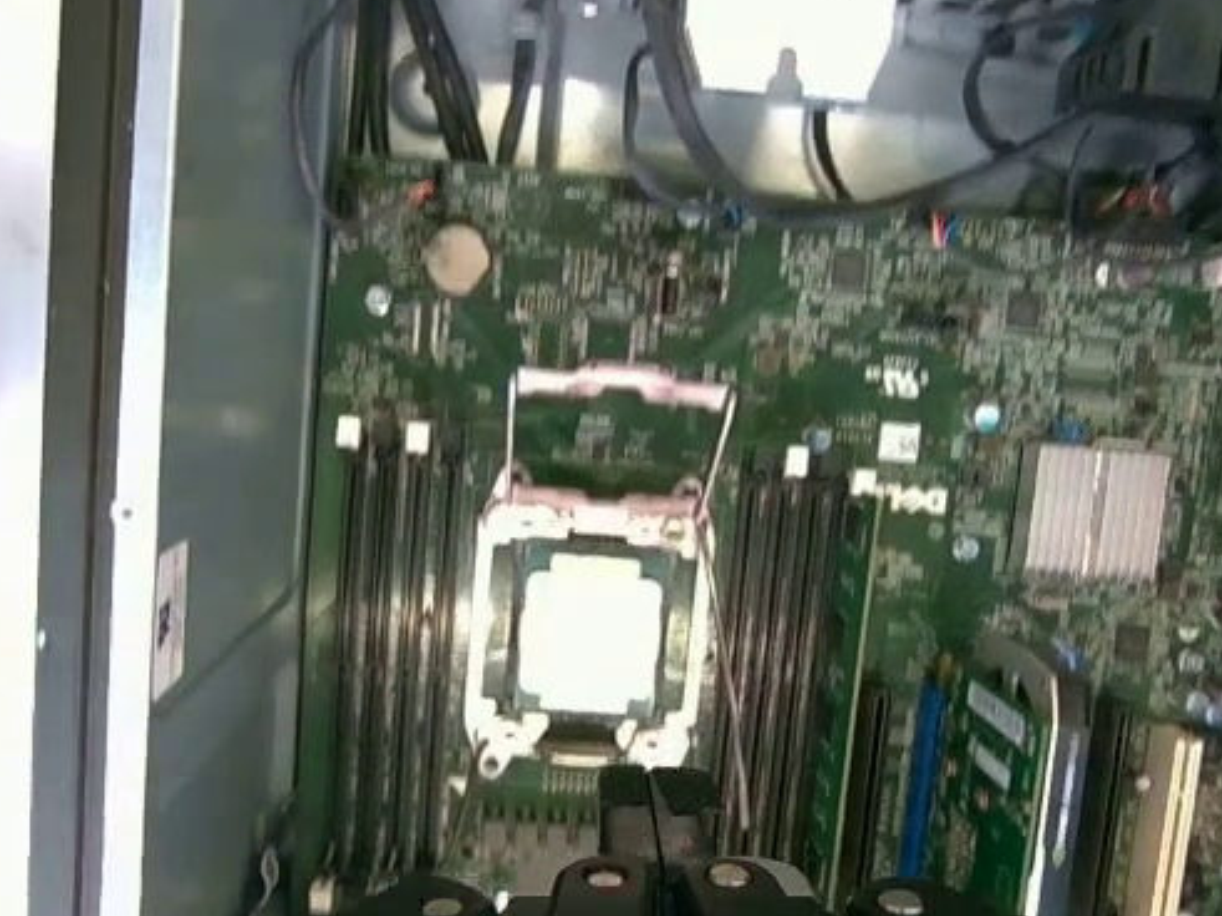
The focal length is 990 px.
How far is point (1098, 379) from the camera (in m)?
0.323
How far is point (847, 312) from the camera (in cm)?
31.8
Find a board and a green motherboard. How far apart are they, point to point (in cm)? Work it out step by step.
Board: at (887, 354), depth ≈ 31.9 cm
Green motherboard: at (959, 431), depth ≈ 32.3 cm
Difference in the image plane ≈ 3.5 cm
Depth difference = 32.3 - 31.9 = 0.4 cm
Distance = √(difference in the image plane² + depth difference²) = √(3.5² + 0.4²) = 3.5 cm
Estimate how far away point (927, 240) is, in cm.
31.6
